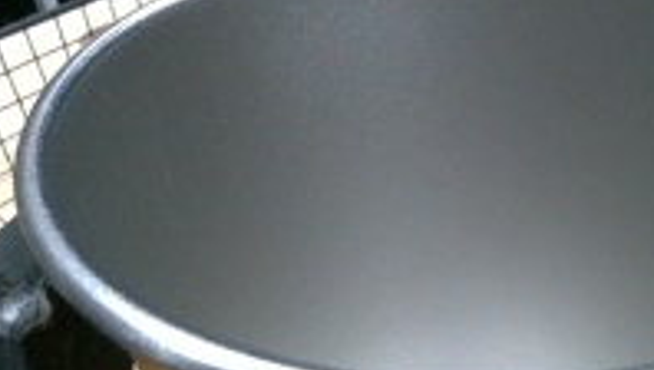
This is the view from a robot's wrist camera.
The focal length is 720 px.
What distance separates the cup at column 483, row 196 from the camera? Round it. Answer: 11 cm.
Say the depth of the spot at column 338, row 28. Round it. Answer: 9 cm.
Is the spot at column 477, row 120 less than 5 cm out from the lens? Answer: No.
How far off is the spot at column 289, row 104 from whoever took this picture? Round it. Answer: 9 cm.
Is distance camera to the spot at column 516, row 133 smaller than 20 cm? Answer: Yes.
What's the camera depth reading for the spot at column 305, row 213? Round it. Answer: 10 cm.
